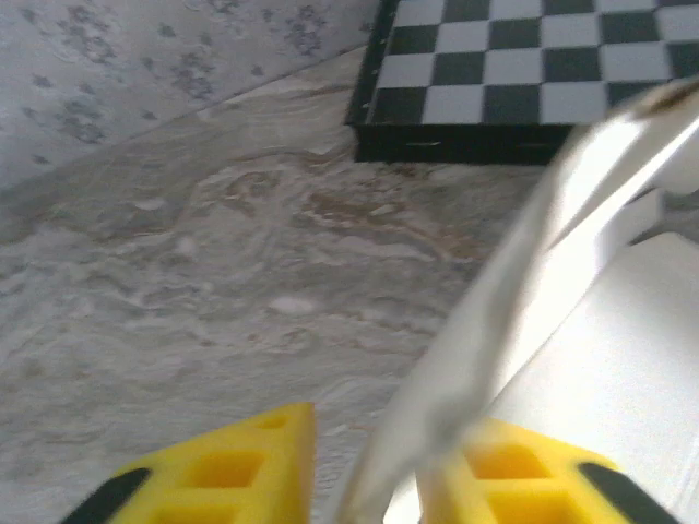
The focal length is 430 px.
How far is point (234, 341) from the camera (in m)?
0.292
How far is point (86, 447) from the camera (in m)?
0.274
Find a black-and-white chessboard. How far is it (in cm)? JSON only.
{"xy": [470, 81], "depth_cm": 31.7}
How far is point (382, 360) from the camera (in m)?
0.265
